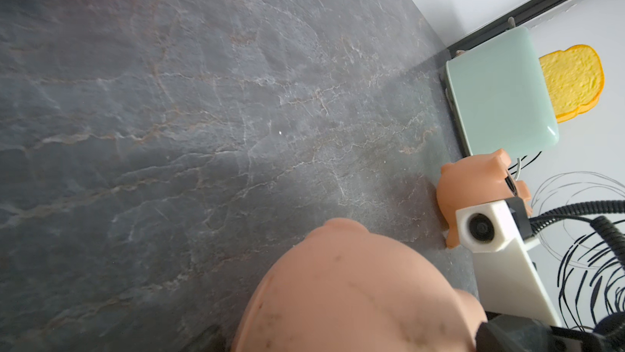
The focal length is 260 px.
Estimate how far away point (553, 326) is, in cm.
16.2
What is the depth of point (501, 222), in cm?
17.5
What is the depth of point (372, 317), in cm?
7.7
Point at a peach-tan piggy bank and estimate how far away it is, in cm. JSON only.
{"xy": [357, 331], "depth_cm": 7.4}
